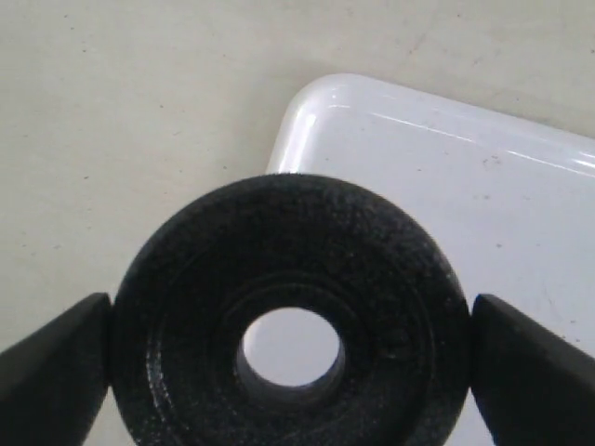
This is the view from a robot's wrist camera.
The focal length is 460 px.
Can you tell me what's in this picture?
A thick black ring-shaped object with a round hole sits in front of the camera between two dark gripper fingers, above a shiny white tray-like item on a pale beige surface.
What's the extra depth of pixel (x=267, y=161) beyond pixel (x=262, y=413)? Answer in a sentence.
My estimate is 14.5 centimetres.
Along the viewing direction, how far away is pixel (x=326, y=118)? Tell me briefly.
Around 24.2 centimetres.
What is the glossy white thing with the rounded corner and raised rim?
It looks like a shallow white tray.
